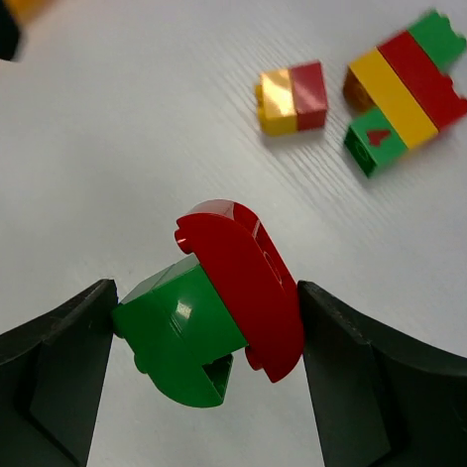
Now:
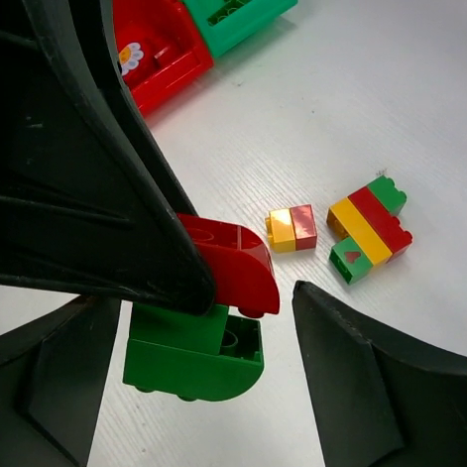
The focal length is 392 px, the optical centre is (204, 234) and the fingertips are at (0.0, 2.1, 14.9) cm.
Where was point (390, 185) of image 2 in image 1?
[443, 26]
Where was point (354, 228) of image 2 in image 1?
[383, 95]
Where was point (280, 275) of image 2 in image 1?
[274, 167]
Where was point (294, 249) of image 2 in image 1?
[295, 129]
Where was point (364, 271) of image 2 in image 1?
[393, 157]
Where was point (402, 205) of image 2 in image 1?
[458, 56]
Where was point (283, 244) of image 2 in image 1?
[278, 122]
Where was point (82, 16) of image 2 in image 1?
out of view
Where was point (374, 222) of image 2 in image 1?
[414, 85]
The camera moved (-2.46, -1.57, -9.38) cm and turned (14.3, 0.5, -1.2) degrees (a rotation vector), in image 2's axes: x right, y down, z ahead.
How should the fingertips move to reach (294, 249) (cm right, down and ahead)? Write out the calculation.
Same point in image 1: (295, 129)
Lens distortion: small
Corrected for the turn = (295, 129) rotated by (-14.3, -0.5, 1.2) degrees = (290, 231)
Parallax in y = 231 - 249 = -18 px
Pixels from centre = 231 - 234 = -3 px
Depth = (focal length * move down - pixels from centre * move ahead) / parallax = (392 * (-1.57) - (-3) * (-9.38)) / (-18) = (-615.44 - 28.14) / (-18) = -643.58 / (-18) = 35.8 cm
Right of the camera = (x - centre x) * depth / focal length = (294 - 204) * 35.8 / 392 = 8.2 cm
Down from the camera = (y - centre y) * depth / focal length = (249 - 234) * 35.8 / 392 = 1.4 cm
Offset = (right, down, depth) - fingertips = (8.2, 1.4, 35.8) - (0.0, 2.1, 14.9) = (8.2, -0.7, 20.9) cm
If I closed now, would that point be between the fingertips? no
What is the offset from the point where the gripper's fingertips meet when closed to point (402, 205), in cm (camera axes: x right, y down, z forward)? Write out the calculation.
Same point in image 1: (458, 56)
Lens distortion: small
Corrected for the turn = (458, 56) rotated by (-14.3, -0.5, 1.2) degrees = (437, 169)
Parallax in y = 169 - 205 = -36 px
Pixels from centre = 169 - 234 = -65 px
Depth = (focal length * move down - pixels from centre * move ahead) / parallax = (392 * (-1.57) - (-65) * (-9.38)) / (-36) = (-615.44 - 609.7) / (-36) = -1225.14 / (-36) = 34.0 cm
Right of the camera = (x - centre x) * depth / focal length = (402 - 204) * 34.0 / 392 = 17.2 cm
Down from the camera = (y - centre y) * depth / focal length = (205 - 234) * 34.0 / 392 = -2.5 cm
Offset = (right, down, depth) - fingertips = (17.2, -2.5, 34.0) - (0.0, 2.1, 14.9) = (17.2, -4.6, 19.1) cm
If I closed now, would that point be between the fingertips? no
